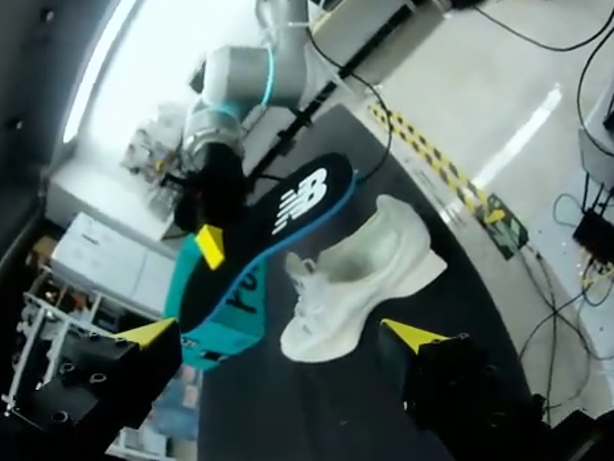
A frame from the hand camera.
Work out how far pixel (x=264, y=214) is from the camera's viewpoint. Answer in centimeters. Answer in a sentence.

Looking through the camera, pixel (x=264, y=214) is about 24.0 cm away.

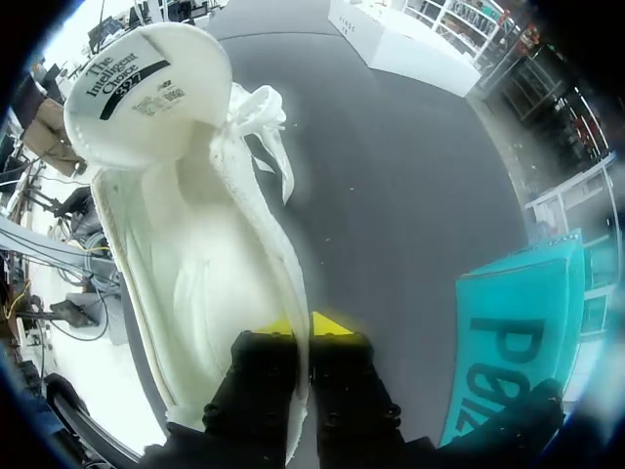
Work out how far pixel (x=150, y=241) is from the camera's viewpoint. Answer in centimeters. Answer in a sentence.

Looking through the camera, pixel (x=150, y=241) is about 17.3 cm away.

